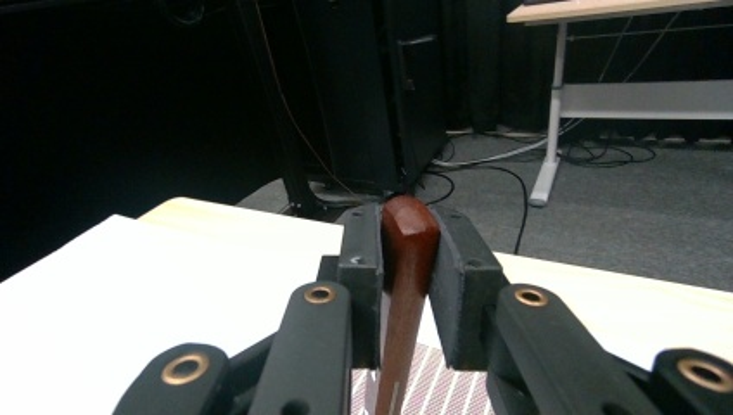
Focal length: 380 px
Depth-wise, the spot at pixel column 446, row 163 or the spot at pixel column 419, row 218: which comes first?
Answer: the spot at pixel column 419, row 218
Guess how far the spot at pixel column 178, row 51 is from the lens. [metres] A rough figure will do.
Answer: about 1.2 m
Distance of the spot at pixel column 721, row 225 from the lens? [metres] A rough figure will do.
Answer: about 1.3 m
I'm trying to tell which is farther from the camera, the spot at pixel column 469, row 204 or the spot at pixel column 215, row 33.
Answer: the spot at pixel column 469, row 204
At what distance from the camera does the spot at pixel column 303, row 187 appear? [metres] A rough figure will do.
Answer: about 1.6 m
